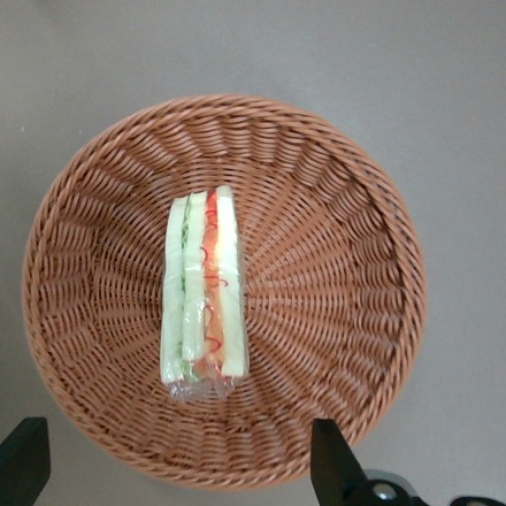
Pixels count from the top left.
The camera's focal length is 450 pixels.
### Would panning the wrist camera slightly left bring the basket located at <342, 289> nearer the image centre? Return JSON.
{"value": "no"}

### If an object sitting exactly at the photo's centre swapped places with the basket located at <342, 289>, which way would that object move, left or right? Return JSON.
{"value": "right"}

